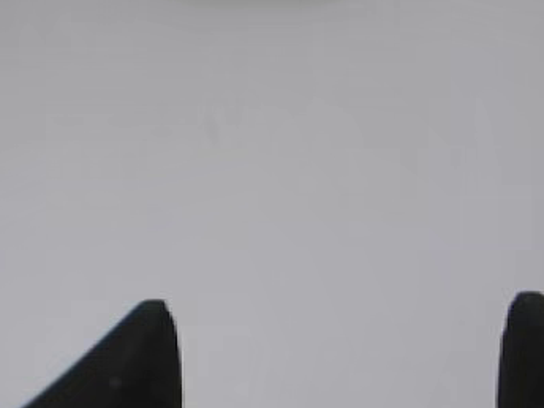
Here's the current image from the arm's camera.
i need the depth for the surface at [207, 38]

49.0 centimeters.

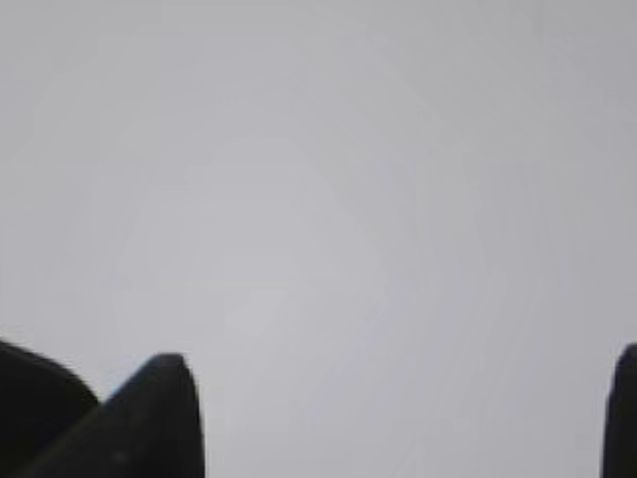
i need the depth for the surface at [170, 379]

11.2 centimeters.

